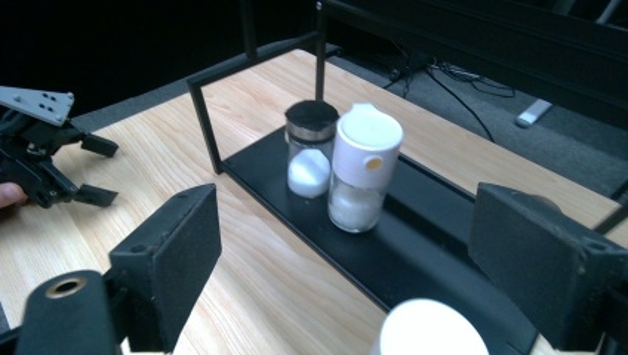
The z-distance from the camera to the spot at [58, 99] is 0.349 m.
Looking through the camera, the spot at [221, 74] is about 0.360 m away.
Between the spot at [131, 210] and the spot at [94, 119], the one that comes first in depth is the spot at [131, 210].
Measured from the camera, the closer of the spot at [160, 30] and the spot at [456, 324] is the spot at [456, 324].
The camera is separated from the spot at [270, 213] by 0.396 m.
